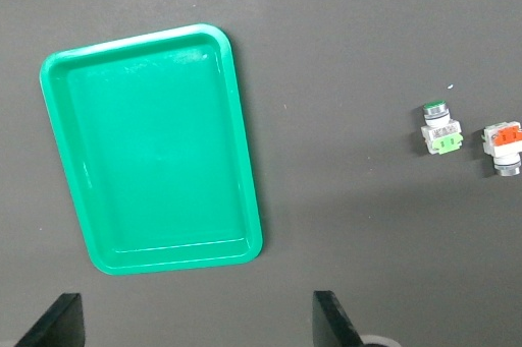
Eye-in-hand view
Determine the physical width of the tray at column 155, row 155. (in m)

0.263 m

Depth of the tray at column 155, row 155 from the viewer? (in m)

0.567 m

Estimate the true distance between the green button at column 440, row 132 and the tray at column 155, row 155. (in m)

0.376 m

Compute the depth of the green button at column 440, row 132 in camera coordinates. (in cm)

48.3 cm

